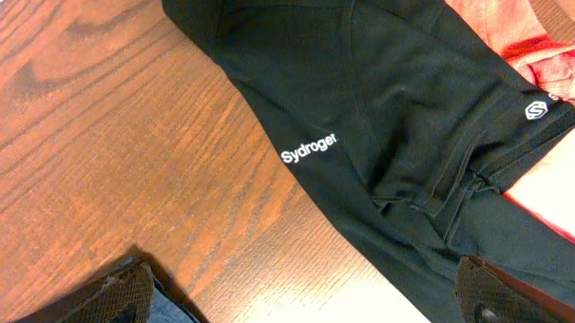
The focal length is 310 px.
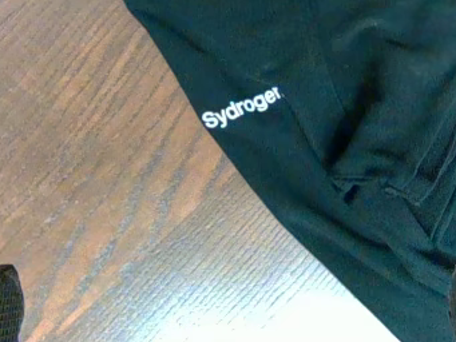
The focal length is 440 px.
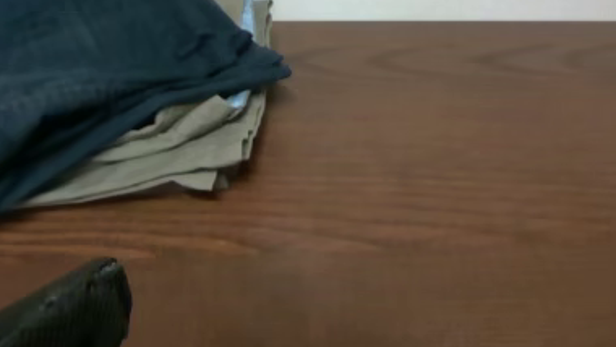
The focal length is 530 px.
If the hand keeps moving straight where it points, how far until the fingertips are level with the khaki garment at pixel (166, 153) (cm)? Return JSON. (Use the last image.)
{"answer_cm": 23.1}

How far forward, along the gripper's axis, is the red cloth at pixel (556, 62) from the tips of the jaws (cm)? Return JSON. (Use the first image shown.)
{"answer_cm": 23.5}

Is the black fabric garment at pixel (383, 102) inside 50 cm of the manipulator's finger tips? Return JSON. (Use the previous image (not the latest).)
{"answer": true}

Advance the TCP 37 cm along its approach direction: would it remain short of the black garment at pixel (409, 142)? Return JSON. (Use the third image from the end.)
{"answer": false}

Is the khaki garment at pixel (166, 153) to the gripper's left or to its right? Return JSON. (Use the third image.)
{"answer": "left"}

